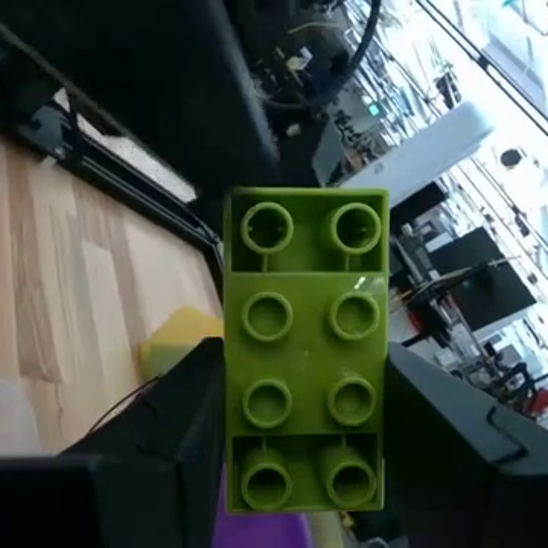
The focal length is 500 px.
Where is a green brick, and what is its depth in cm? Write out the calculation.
Location: (305, 235)
Endpoints: (306, 189), (306, 510)
Apparent size = 510 − 189 = 321 px
True size ≈ 6.3 cm
Distance = focal length × true size / apparent size = 500 × 6.3 / 321 = 9.8 cm
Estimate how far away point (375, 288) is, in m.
0.094
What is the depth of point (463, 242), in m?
3.401
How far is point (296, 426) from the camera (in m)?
0.094
